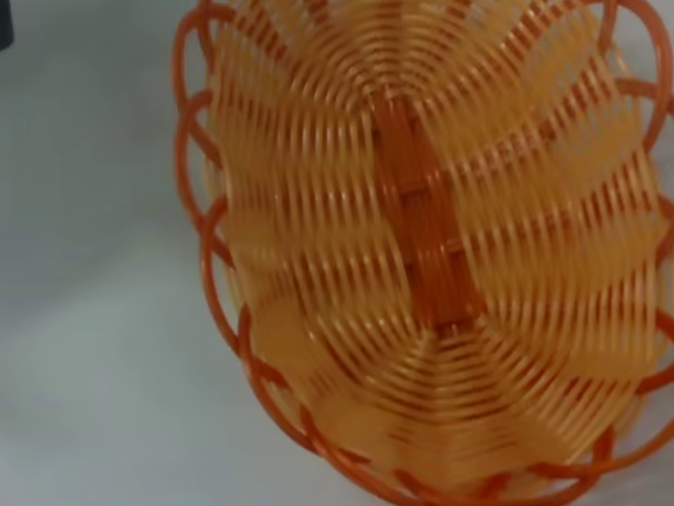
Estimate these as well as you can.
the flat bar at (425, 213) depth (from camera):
10.3 inches
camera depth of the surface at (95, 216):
10.8 inches
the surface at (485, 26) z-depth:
10.6 inches
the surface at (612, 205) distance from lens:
9.5 inches
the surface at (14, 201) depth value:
10.9 inches
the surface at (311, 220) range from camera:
10.1 inches
